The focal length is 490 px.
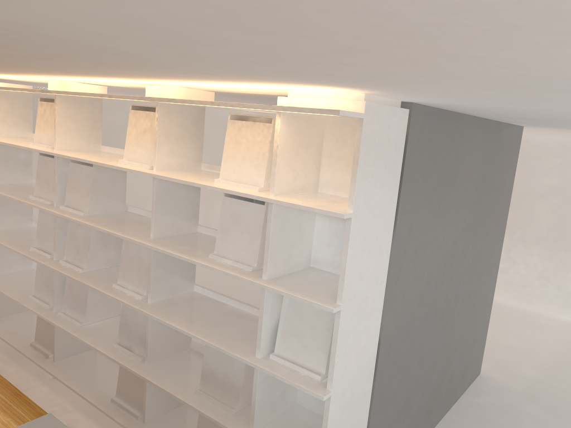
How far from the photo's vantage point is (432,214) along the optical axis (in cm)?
227

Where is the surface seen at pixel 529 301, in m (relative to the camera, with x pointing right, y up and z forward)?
(2.57, -0.93, 5.22)

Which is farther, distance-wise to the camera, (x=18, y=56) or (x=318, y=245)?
(x=318, y=245)

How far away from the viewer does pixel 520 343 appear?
433 cm

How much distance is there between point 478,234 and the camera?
2.94 metres

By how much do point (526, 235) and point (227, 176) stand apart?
4.17 m

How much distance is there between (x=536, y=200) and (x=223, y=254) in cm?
412

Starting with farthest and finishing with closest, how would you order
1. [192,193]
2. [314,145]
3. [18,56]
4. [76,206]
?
[76,206], [192,193], [314,145], [18,56]

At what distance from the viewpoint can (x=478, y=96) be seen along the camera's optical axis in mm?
1349

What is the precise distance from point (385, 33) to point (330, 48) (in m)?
0.17

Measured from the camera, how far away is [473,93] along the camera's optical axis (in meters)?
1.28

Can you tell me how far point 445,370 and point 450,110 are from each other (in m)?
1.57

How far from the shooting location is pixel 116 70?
164cm

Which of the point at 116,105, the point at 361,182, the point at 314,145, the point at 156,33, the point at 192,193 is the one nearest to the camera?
the point at 156,33

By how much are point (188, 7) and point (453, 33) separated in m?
0.30

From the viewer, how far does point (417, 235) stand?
216 centimetres

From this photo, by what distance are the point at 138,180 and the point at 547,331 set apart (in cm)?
468

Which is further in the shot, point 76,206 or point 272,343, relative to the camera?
point 76,206

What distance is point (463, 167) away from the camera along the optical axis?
2497mm

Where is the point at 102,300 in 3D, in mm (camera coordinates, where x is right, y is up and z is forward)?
(-1087, -513, 2944)

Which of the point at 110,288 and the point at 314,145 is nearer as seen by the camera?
the point at 314,145

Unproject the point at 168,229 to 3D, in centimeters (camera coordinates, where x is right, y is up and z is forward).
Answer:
(-58, -8, 244)

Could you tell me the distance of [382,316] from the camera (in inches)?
80.2
